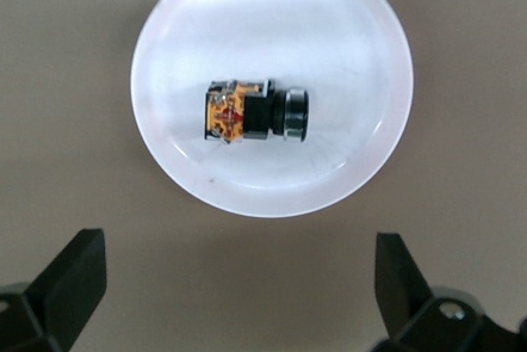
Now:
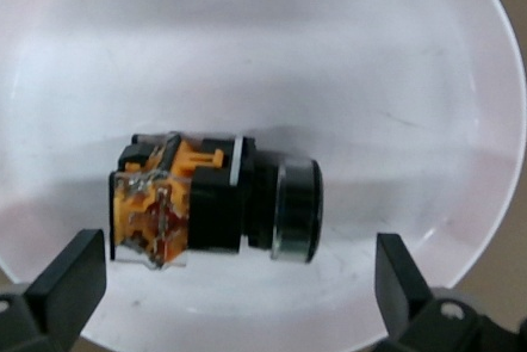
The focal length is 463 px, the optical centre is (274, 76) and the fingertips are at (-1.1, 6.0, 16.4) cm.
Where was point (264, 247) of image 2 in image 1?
[280, 133]
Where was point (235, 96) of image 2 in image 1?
[264, 59]
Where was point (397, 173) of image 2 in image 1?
[352, 101]
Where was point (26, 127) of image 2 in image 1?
[159, 78]
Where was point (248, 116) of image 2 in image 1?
[271, 70]
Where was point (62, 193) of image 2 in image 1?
[174, 113]
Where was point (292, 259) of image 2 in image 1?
[294, 140]
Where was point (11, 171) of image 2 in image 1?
[151, 100]
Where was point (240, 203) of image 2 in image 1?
[267, 106]
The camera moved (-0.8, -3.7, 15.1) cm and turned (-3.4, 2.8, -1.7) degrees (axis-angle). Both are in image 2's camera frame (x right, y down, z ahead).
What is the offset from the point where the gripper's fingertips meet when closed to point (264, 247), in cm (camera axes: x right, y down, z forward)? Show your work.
Same point in image 1: (280, 133)
Lens distortion: small
With the camera's turn undone = (280, 133) rotated by (3.4, -2.8, 1.7) degrees = (256, 105)
Disparity in y = 105 - 247 = -142 px
Pixels from centre = 105 - 76 = 29 px
Depth = (focal length × move down - pixels from centre × move ahead) / disparity = (463 × (-3.7) - 29 × 15.1) / (-142) = (-1713.1 - 437.9) / (-142) = -2151 / (-142) = 15.1 cm
Right of the camera = (x - centre x) × depth / focal length = (264 - 274) × 15.1 / 463 = -0.3 cm
Down from the camera = (y - centre y) × depth / focal length = (247 - 76) × 15.1 / 463 = 5.6 cm
Offset = (right, down, depth) - fingertips = (-0.3, 5.6, 15.1) - (-1.1, 6.0, 16.4) = (0.8, -0.4, -1.3) cm
Would the fingertips close on that exact spot? yes
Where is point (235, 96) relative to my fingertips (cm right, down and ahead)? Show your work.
Same point in image 1: (264, 59)
Lens distortion: small
With the camera's turn undone = (264, 59) rotated by (3.4, -2.8, 1.7) degrees = (242, 31)
Disparity in y = 31 - 96 = -65 px
Pixels from centre = 31 - 76 = -45 px
Depth = (focal length × move down - pixels from centre × move ahead) / disparity = (463 × (-3.7) - (-45) × 15.1) / (-65) = (-1713.1 - (-679.5)) / (-65) = -1033.6 / (-65) = 15.9 cm
Right of the camera = (x - centre x) × depth / focal length = (235 - 274) × 15.9 / 463 = -1.3 cm
Down from the camera = (y - centre y) × depth / focal length = (96 - 76) × 15.9 / 463 = 0.7 cm
Offset = (right, down, depth) - fingertips = (-1.3, 0.7, 15.9) - (-1.1, 6.0, 16.4) = (-0.2, -5.3, -0.5) cm
Would the fingertips close on that exact spot? no
